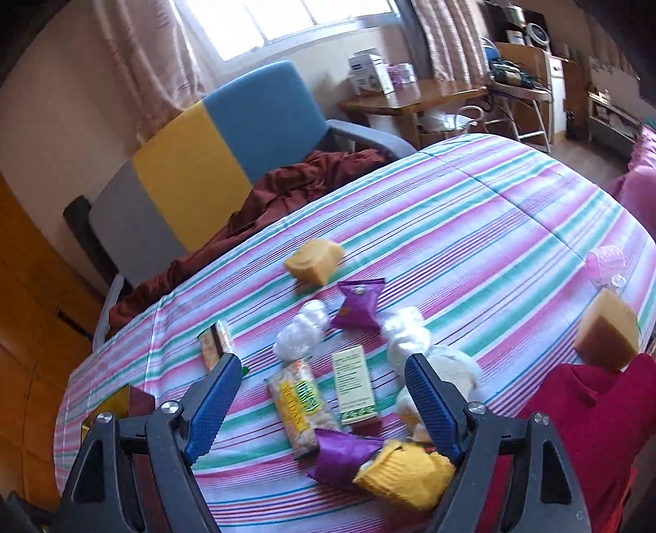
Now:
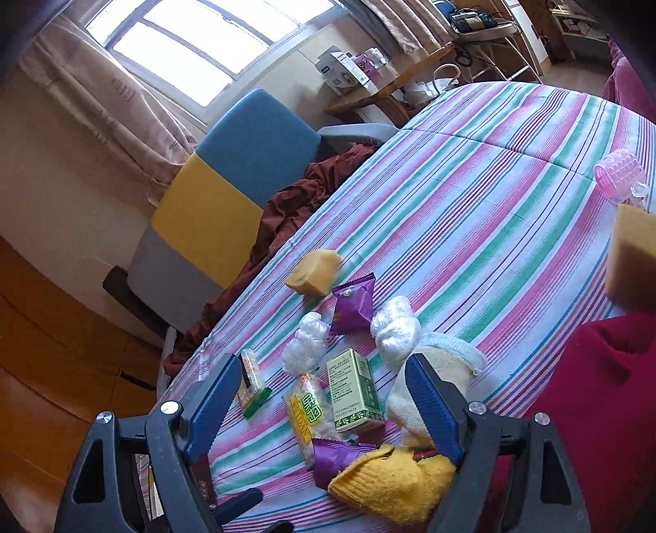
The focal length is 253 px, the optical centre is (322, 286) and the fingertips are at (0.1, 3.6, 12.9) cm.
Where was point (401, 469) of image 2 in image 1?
[421, 459]
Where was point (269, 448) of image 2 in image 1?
[241, 431]
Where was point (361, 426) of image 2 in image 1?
[367, 420]
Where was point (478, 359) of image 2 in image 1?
[481, 374]
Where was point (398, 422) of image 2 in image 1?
[412, 419]
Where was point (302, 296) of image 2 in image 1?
[295, 280]
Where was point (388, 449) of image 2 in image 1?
[398, 443]
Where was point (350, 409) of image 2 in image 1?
[358, 403]
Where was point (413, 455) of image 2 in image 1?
[424, 448]
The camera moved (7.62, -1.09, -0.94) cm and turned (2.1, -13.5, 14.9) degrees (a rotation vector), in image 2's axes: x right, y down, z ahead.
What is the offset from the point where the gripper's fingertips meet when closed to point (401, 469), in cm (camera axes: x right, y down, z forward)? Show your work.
Same point in image 1: (421, 459)
Lens distortion: too large to triangulate
Estimated depth ≈ 11.3 cm
Right of the camera ≈ 4.6 cm
Down from the camera ≈ 10.6 cm
From the fingertips = (right, down, depth) - fingertips = (4.6, 10.6, 11.3) - (0.1, 3.6, 12.9) = (4.5, 7.0, -1.6) cm
Is that point where the fingertips would close? no
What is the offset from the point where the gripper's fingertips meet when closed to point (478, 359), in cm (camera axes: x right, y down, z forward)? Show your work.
Same point in image 1: (481, 374)
Lens distortion: too large to triangulate
Estimated depth ≈ 13.9 cm
Right of the camera ≈ 10.3 cm
Down from the camera ≈ 4.8 cm
From the fingertips = (right, down, depth) - fingertips = (10.3, 4.8, 13.9) - (0.1, 3.6, 12.9) = (10.2, 1.2, 1.0) cm
Is that point where the fingertips would close? no
